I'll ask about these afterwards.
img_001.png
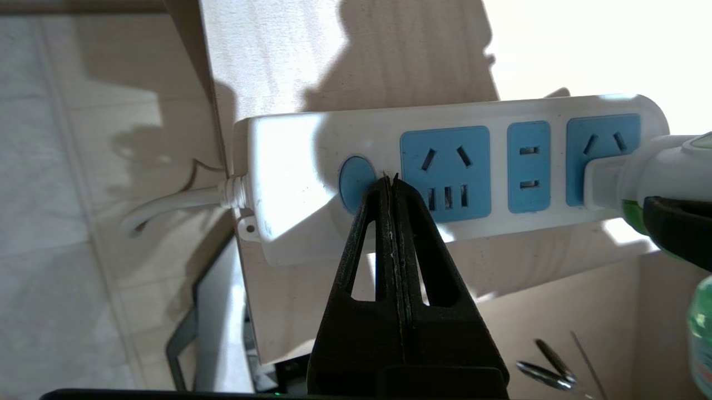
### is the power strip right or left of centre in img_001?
Right.

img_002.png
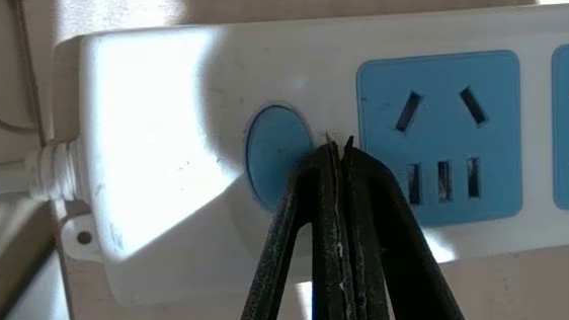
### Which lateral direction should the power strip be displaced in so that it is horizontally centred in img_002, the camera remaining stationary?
Left.

